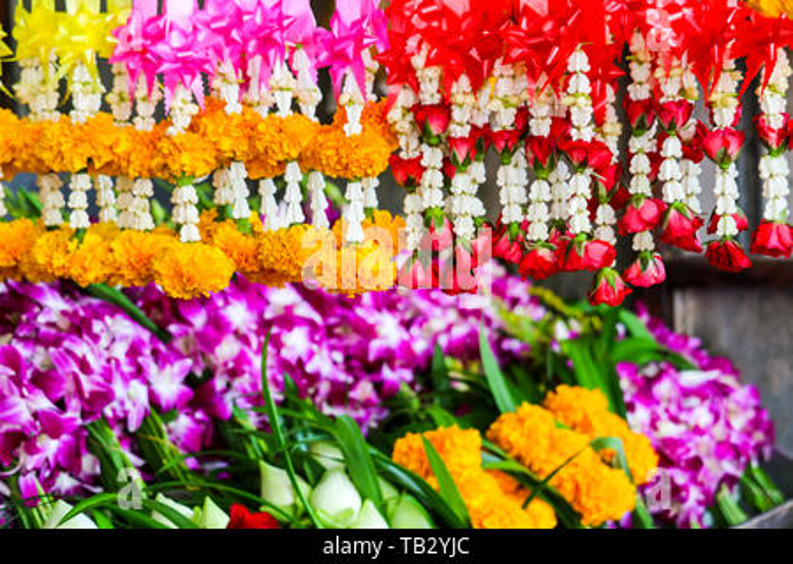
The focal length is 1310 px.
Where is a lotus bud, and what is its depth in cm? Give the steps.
Position in the image: (335, 501)
Edge pixels: (330, 471), (340, 527)
Apparent size = sqrt((340 - 330)**2 + (527 - 471)**2) = 57 px
Physical size ~ 5.6 cm
Distance = focal length * physical size / apparent size = 1310 * 5.6 / 57 = 128.7 cm
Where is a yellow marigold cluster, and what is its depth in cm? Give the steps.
Position in the image: (474, 480)
Edge pixels: (406, 436), (552, 527)
Apparent size = sqrt((552 - 406)**2 + (527 - 436)**2) = 172 px
Physical size ~ 17.1 cm
Distance = focal length * physical size / apparent size = 1310 * 17.1 / 172 = 130.2 cm
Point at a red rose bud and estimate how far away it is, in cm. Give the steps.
Position in the image: (589, 256)
Edge pixels: (564, 261), (615, 252)
Apparent size = sqrt((615 - 564)**2 + (261 - 252)**2) = 52 px
Physical size ~ 4.1 cm
Distance = focal length * physical size / apparent size = 1310 * 4.1 / 52 = 103.3 cm
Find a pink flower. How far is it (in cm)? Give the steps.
Position in the image: (642, 215)
Edge pixels: (621, 228), (665, 203)
Apparent size = sqrt((665 - 621)**2 + (228 - 203)**2) = 51 px
Physical size ~ 4.0 cm
Distance = focal length * physical size / apparent size = 1310 * 4.0 / 51 = 102.7 cm
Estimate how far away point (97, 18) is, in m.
1.06
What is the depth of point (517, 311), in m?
1.74
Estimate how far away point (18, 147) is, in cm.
108.1
